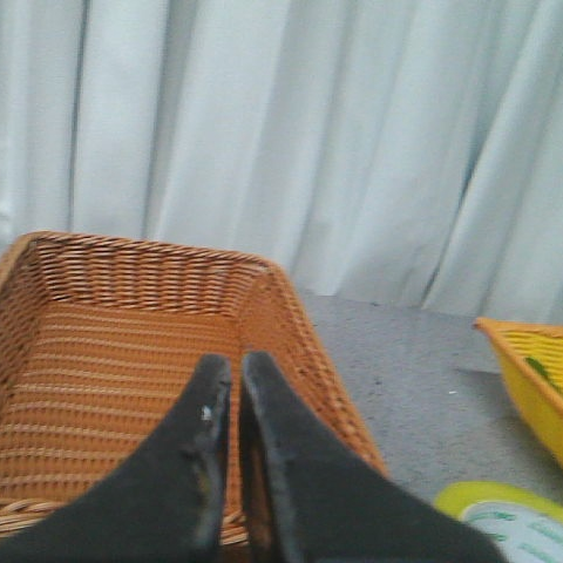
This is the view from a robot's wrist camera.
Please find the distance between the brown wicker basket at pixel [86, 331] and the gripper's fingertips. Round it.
0.38 meters
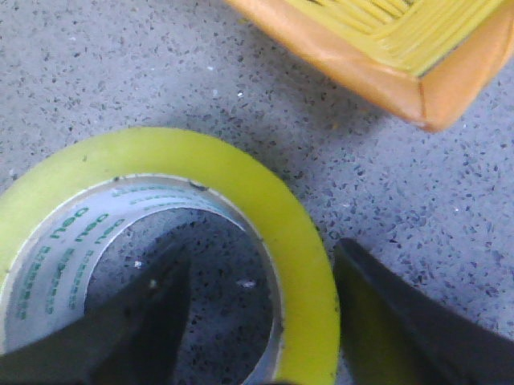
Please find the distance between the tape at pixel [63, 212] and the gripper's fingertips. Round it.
0.06 meters
